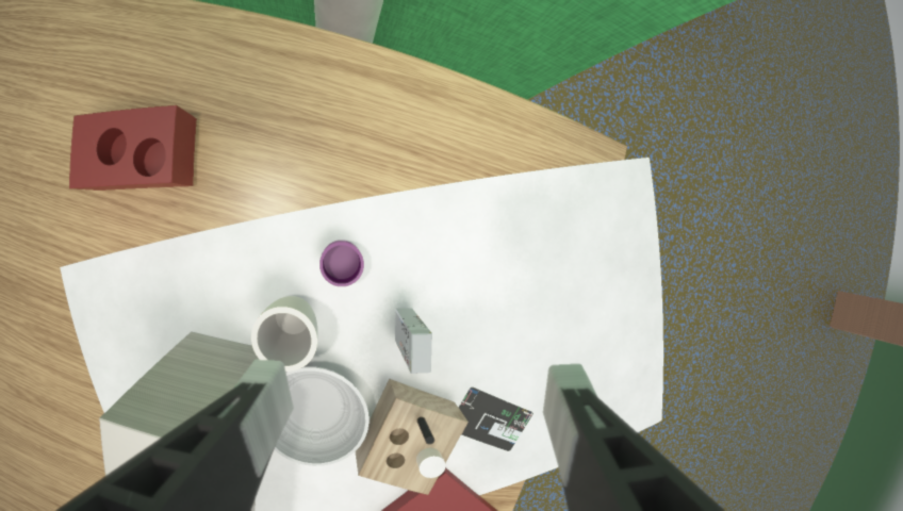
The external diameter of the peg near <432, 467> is 0.024 m.
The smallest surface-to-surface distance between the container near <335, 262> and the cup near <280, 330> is 0.026 m.
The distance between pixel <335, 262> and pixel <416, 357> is 0.116 m.
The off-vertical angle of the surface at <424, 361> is 90 degrees.
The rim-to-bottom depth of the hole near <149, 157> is 0.023 m.
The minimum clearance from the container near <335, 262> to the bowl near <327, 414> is 0.073 m.
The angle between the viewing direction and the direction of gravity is 16 degrees.
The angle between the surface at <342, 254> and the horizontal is 0 degrees.
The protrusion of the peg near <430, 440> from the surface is 0.037 m.
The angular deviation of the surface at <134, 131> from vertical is 90 degrees.
